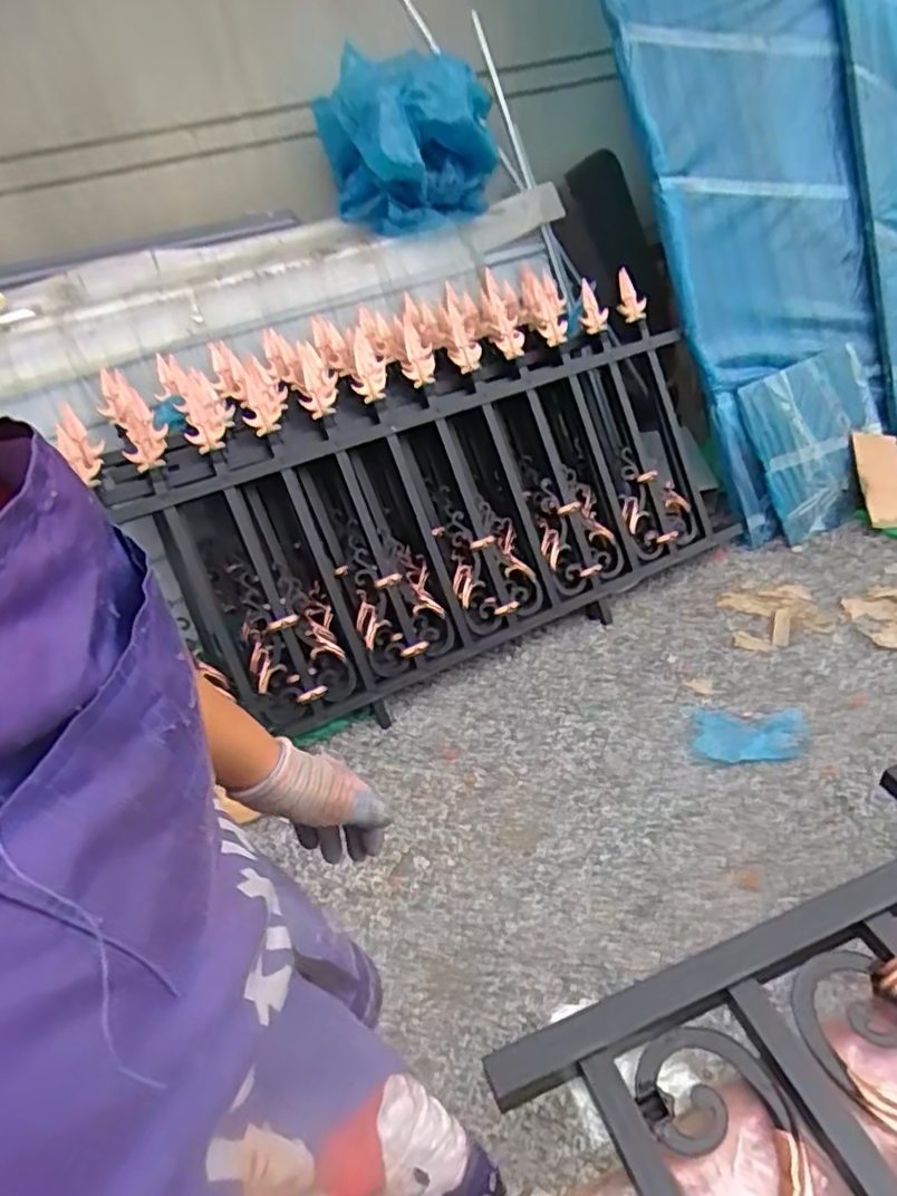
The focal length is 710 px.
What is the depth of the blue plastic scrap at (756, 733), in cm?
155.5
